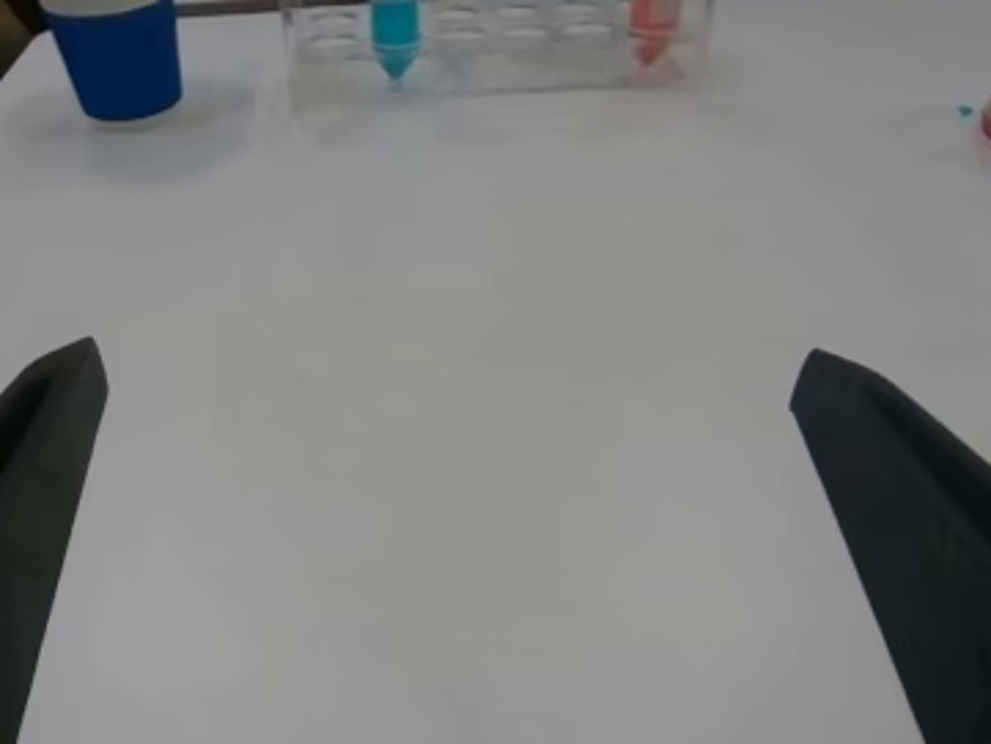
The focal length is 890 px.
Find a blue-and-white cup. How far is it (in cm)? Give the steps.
Pixel: (108, 12)
Edges: (49, 28), (175, 19)
Apparent size = sqrt((175 - 49)**2 + (28 - 19)**2) = 126 px
Real size ~ 6.6 cm
Depth = focal length * real size / apparent size = 890 * 6.6 / 126 = 46.6 cm
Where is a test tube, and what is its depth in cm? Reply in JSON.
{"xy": [391, 26], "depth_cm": 49.0}
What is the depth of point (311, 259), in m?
0.402
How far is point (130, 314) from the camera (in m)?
0.378
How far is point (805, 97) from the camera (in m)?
0.497
